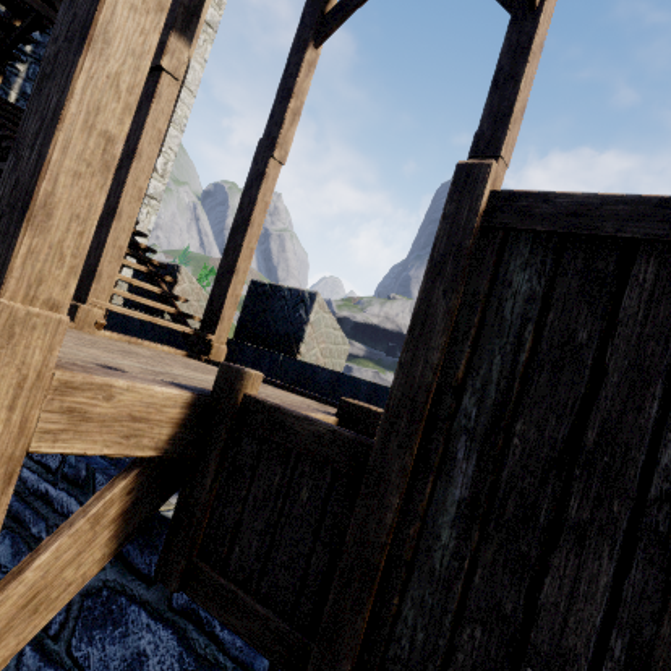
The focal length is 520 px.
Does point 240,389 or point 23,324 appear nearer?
point 23,324

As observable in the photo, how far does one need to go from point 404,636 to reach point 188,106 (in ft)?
47.8

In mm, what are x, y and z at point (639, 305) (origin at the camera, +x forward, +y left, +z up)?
(1791, -994, 101)

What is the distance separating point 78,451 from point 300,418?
93 centimetres

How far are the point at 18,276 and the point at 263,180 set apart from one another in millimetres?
5323

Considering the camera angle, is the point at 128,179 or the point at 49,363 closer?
the point at 49,363

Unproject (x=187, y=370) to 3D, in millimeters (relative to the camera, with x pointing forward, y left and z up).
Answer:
(4266, 1259, -289)

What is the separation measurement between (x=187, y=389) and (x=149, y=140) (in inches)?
148

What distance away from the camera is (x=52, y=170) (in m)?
1.72

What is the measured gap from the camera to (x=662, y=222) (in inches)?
70.4

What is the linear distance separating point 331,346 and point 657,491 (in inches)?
244

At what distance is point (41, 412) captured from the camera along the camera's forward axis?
72.7 inches

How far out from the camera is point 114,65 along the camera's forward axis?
1822mm

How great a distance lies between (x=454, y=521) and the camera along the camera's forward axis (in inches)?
76.2

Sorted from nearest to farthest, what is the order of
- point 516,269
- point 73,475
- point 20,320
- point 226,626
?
point 20,320 < point 516,269 < point 226,626 < point 73,475

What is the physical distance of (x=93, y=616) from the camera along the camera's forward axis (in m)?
2.84

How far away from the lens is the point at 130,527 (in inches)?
94.8

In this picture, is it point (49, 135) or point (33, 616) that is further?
point (33, 616)

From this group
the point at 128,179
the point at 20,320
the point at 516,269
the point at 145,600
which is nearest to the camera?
the point at 20,320

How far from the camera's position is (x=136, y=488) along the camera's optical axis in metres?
2.39

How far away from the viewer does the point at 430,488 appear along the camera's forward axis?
79.4 inches

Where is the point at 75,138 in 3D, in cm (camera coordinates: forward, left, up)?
(176, 92, 70)

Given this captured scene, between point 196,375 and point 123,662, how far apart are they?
6.56ft
